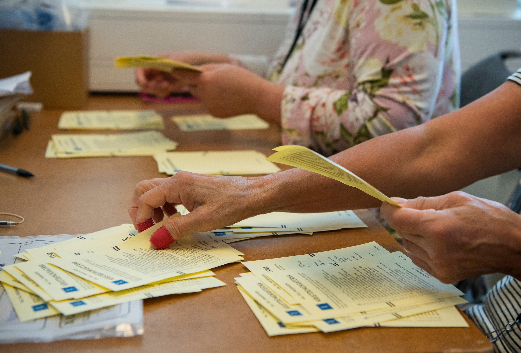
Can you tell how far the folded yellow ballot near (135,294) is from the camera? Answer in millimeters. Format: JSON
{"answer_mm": 610}
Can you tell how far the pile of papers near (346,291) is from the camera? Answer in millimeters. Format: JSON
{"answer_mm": 636}
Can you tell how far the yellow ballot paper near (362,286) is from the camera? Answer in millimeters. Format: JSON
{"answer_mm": 648}
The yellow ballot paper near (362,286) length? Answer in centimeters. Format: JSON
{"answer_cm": 19.4}
